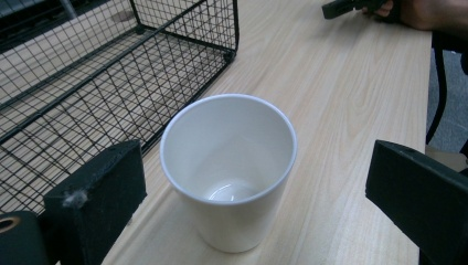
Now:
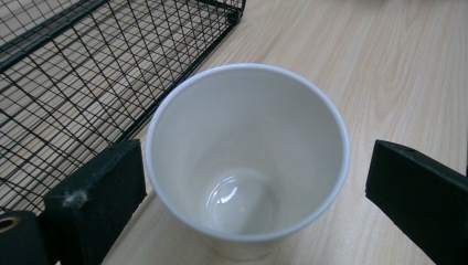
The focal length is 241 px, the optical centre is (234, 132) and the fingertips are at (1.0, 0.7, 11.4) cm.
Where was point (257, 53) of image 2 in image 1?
[248, 86]
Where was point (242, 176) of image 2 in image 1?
[234, 184]
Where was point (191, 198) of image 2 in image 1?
[193, 198]
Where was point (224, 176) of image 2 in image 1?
[220, 184]
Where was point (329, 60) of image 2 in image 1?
[309, 90]
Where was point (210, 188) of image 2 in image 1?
[209, 194]
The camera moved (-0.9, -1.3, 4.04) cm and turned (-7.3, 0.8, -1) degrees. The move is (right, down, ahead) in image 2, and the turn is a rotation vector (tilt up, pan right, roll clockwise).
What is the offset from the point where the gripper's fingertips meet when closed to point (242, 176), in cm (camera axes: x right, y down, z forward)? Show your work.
In image 1: (234, 184)
Lens distortion: small
With the camera's turn undone = (234, 184) rotated by (7.3, -0.8, 1) degrees = (230, 153)
Shift in y = 153 − 176 = -23 px
Pixels from centre = 153 − 132 = 21 px
Depth = (focal length × move down − pixels from centre × move ahead) / shift = (241 × (-1.3) − 21 × 4.04) / (-23) = (-313.3 − 84.84) / (-23) = -398.14 / (-23) = 17.3 cm
Right of the camera = (x − centre x) × depth / focal length = (242 − 234) × 17.3 / 241 = 0.6 cm
Down from the camera = (y − centre y) × depth / focal length = (176 − 132) × 17.3 / 241 = 3.2 cm
Offset = (right, down, depth) − fingertips = (0.6, 3.2, 17.3) − (1.0, 0.7, 11.4) = (-0.4, 2.5, 5.9) cm
Between the fingers? no
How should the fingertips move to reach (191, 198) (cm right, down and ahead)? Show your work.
In image 1: (193, 198)
Lens distortion: small
With the camera's turn undone = (193, 198) rotated by (7.3, -0.8, 1) degrees = (190, 165)
Shift in y = 165 − 198 = -33 px
Pixels from centre = 165 − 132 = 33 px
Depth = (focal length × move down − pixels from centre × move ahead) / shift = (241 × (-1.3) − 33 × 4.04) / (-33) = (-313.3 − 133.32) / (-33) = -446.62 / (-33) = 13.5 cm
Right of the camera = (x − centre x) × depth / focal length = (191 − 234) × 13.5 / 241 = -2.4 cm
Down from the camera = (y − centre y) × depth / focal length = (198 − 132) × 13.5 / 241 = 3.7 cm
Offset = (right, down, depth) − fingertips = (-2.4, 3.7, 13.5) − (1.0, 0.7, 11.4) = (-3.4, 3.0, 2.1) cm
Between the fingers? no
